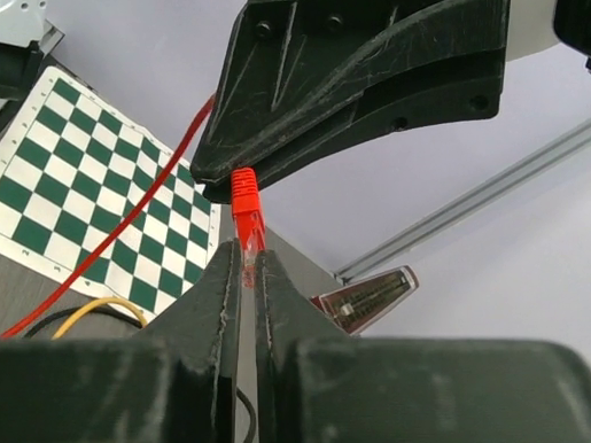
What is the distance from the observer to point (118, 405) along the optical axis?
3.2 centimetres

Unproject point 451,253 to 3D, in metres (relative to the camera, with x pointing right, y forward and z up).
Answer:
(0.291, 0.960, -0.059)

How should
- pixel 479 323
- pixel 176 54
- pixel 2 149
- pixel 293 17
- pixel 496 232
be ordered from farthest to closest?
1. pixel 496 232
2. pixel 479 323
3. pixel 176 54
4. pixel 2 149
5. pixel 293 17

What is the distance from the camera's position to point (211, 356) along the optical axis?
0.068m

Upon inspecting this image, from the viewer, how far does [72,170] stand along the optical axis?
0.610 m

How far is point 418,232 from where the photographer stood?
39.96 inches

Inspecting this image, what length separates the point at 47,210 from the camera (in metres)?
0.546

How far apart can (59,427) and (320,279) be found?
95.9cm

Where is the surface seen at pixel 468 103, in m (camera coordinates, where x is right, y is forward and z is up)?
(0.068, 0.199, 0.047)

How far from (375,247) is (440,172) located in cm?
21.9

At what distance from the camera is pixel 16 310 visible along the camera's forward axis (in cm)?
45.9

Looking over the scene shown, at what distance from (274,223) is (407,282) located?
1.149 feet

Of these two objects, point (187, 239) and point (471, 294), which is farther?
point (471, 294)

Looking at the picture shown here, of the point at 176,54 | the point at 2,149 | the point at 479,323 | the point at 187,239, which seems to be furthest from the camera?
the point at 479,323

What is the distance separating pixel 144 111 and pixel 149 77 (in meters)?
0.067

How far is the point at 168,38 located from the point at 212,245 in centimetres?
32.9

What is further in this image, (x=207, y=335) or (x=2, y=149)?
(x=2, y=149)

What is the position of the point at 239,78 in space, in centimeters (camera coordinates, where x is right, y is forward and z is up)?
(-2.2, 19.1, 5.6)

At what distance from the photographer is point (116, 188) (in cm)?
65.6

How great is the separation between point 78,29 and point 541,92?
2.449 ft

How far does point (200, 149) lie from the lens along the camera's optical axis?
7.02 inches

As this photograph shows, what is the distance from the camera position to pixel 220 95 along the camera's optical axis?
0.186m
